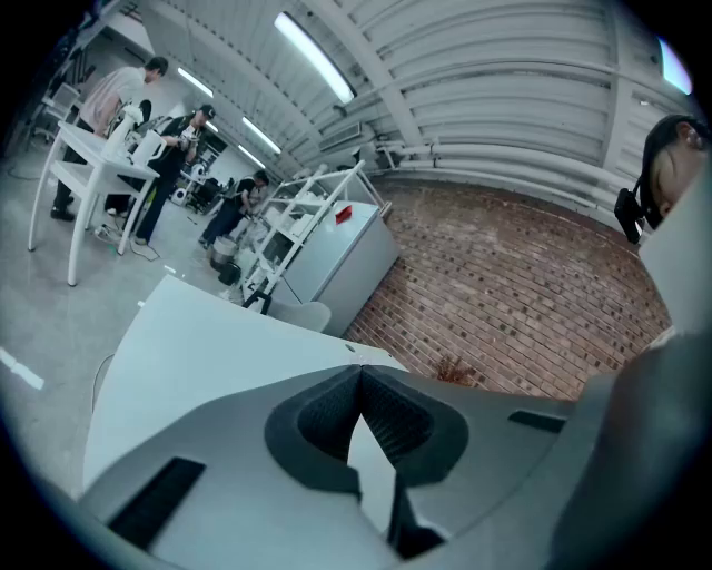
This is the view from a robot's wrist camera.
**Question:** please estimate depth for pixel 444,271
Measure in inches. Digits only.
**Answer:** 50.5

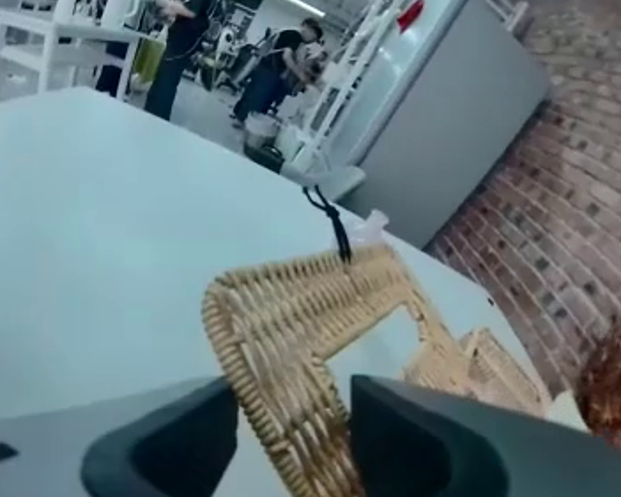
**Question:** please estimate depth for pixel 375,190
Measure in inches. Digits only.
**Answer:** 40.0

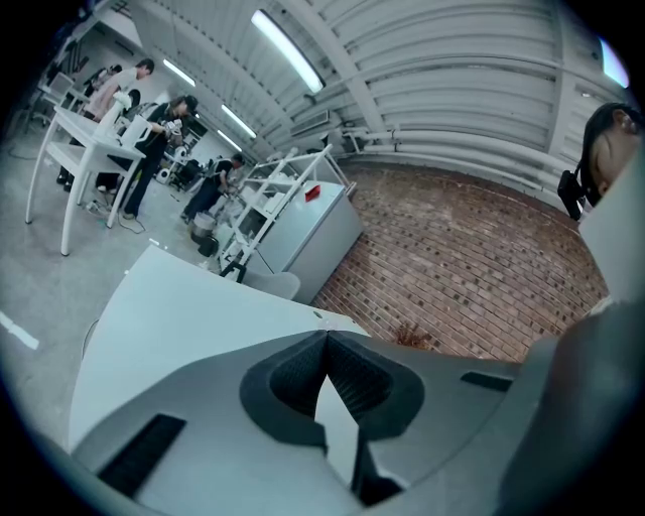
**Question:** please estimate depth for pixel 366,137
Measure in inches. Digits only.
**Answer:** 62.2

